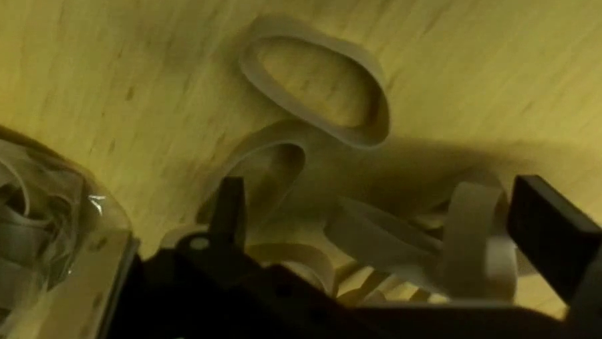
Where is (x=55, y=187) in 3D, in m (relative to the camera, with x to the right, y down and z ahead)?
(-0.086, 0.006, 0.170)

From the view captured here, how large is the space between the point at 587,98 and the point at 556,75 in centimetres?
1.3

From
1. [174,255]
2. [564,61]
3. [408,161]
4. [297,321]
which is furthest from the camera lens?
[408,161]

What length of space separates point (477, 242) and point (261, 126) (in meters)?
0.08

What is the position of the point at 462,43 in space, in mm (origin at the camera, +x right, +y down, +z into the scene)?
(47, -37, 142)

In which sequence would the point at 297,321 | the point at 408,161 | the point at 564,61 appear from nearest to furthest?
the point at 297,321 < the point at 564,61 < the point at 408,161

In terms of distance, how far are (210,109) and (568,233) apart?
0.365 feet

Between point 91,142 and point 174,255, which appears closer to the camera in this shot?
point 174,255

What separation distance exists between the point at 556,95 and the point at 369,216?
7.0 cm

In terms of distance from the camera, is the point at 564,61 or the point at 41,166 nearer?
the point at 564,61

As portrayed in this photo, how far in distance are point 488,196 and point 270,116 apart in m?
0.07

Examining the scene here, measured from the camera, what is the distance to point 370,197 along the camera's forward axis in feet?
0.59

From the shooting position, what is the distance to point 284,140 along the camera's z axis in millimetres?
164

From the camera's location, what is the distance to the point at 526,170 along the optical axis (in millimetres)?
167

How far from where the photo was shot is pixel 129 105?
165 mm

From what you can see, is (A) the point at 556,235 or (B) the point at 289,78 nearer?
(A) the point at 556,235

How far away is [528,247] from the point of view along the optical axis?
14.7 centimetres

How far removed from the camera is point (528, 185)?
147mm

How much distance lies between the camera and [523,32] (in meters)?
0.14

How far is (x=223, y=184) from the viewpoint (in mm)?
155

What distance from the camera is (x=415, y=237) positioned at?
16.6cm

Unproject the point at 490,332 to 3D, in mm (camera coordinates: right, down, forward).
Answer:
(33, 28, 87)

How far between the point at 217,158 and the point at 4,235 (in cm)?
7.0
